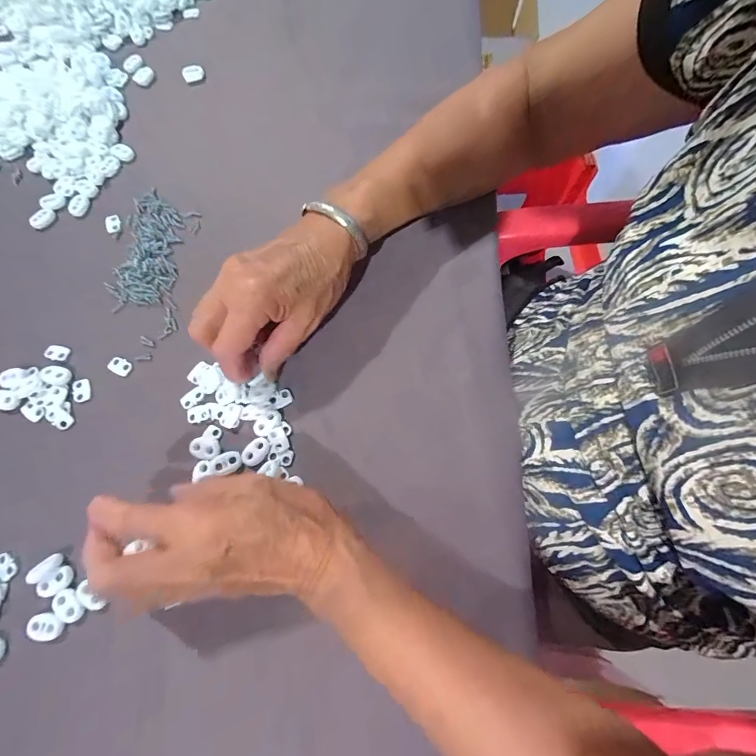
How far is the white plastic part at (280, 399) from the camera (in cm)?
28.8
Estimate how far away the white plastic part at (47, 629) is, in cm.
24.9
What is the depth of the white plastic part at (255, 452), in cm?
27.5
